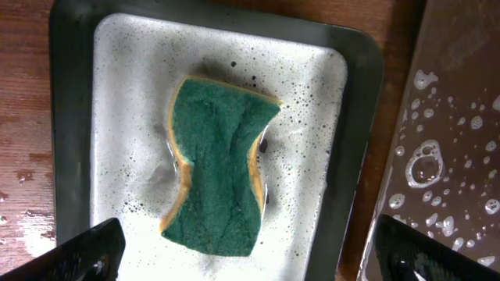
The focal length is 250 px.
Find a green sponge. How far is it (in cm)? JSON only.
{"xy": [221, 114], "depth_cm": 15.6}
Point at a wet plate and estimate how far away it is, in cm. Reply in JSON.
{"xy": [150, 51], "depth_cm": 16.9}
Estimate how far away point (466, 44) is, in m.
0.206
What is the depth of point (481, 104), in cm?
22.0
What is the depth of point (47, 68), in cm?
16.8
